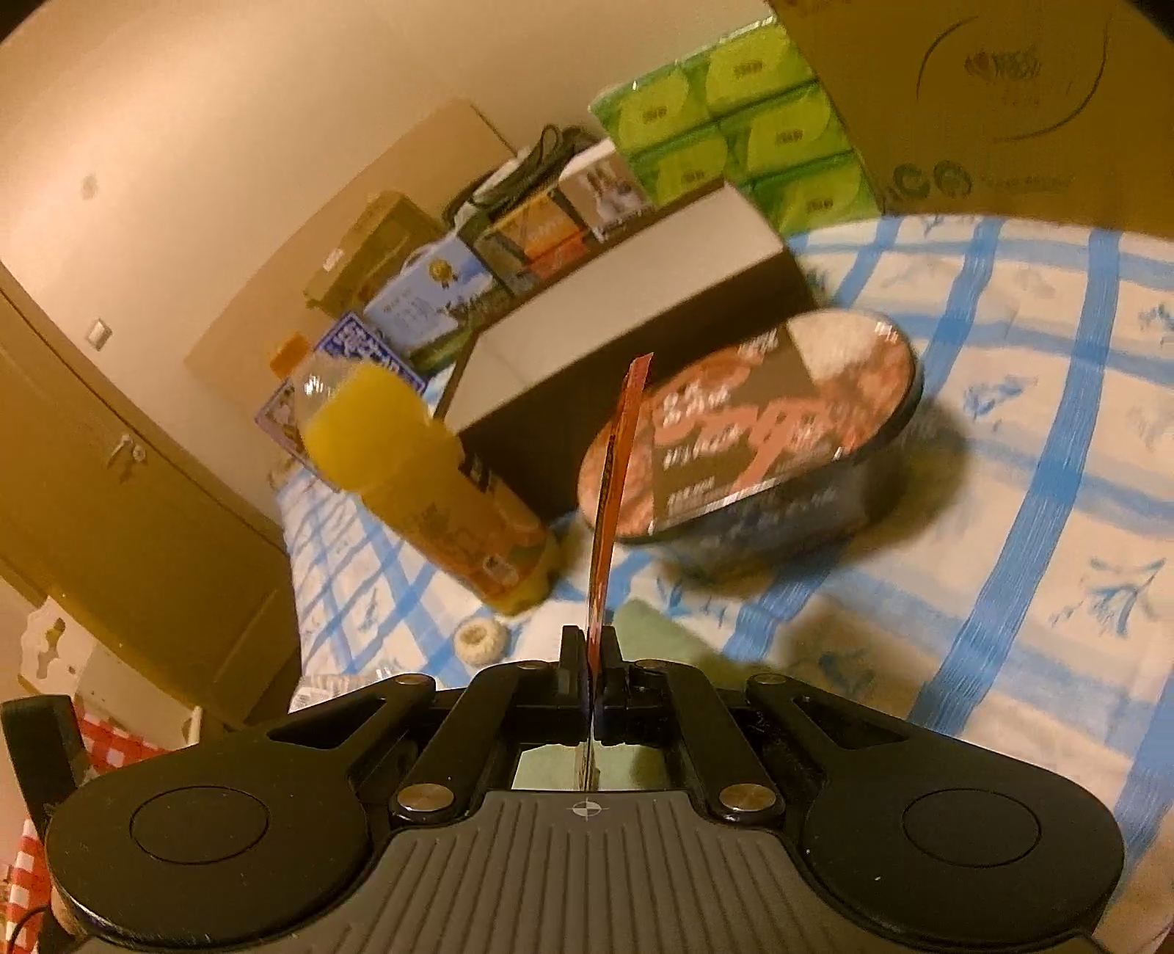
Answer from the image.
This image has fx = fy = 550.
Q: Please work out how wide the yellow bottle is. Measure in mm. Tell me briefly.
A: The real width of the yellow bottle is roughly 80 mm.
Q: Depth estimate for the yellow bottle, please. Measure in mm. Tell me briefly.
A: The distance from the camera to the yellow bottle is 344 mm.
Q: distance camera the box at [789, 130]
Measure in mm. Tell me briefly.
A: In this image, the depth of the box at [789, 130] is roughly 448 mm.
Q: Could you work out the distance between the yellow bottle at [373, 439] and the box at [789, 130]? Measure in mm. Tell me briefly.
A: distance from the yellow bottle at [373, 439] to the box at [789, 130] is roughly 509 mm
